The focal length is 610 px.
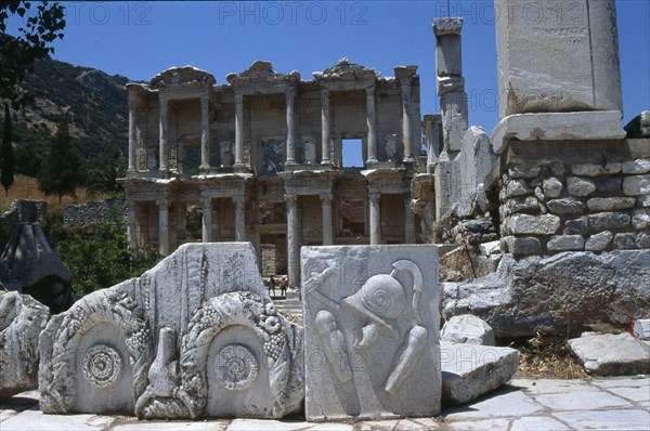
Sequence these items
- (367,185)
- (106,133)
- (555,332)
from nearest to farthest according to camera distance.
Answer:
(555,332)
(367,185)
(106,133)

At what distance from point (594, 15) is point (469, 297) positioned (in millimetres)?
2592

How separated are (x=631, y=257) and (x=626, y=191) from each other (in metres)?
0.53

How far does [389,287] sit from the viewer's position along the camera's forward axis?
3.53 m

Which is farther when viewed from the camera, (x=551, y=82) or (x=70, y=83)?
(x=70, y=83)

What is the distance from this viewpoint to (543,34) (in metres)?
5.16

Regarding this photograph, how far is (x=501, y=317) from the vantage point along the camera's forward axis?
493 centimetres

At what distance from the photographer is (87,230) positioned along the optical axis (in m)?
31.1

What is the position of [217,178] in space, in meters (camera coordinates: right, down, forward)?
(-4.86, -1.69, 27.59)

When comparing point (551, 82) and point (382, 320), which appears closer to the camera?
point (382, 320)

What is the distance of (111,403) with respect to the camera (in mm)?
3783

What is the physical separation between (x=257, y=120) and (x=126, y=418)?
1062 inches

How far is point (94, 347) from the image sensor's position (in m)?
3.84

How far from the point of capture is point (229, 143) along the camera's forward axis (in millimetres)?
29594

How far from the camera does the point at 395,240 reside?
27797 mm

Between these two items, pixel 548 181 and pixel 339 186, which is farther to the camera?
pixel 339 186

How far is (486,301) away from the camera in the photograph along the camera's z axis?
4.95m

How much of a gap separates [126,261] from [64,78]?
216 ft

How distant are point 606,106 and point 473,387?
2.75 meters

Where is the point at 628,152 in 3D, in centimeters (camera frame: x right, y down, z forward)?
(246, -51, 496)

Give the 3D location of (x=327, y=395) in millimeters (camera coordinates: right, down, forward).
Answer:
(16, 1043, 3537)

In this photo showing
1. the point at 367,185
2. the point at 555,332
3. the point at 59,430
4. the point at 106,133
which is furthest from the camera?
the point at 106,133

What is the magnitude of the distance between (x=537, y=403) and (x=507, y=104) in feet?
8.50
